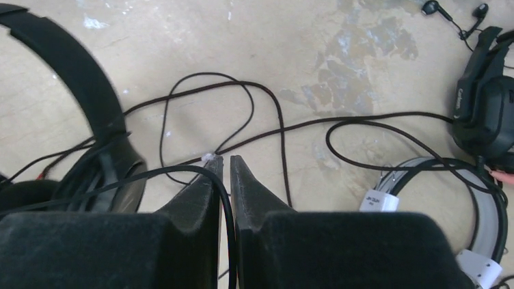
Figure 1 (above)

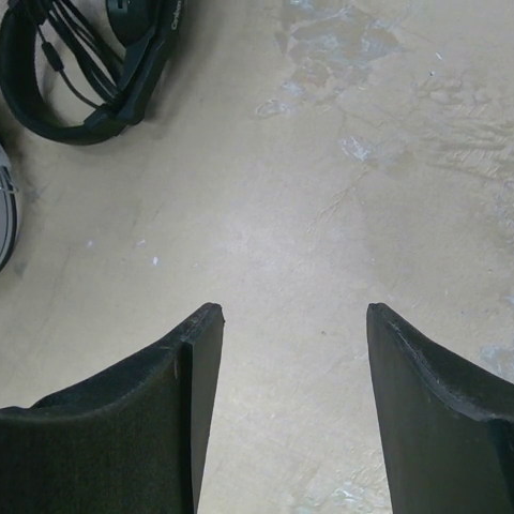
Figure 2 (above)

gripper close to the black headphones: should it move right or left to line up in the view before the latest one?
Right.

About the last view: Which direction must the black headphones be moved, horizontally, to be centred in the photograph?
Right.

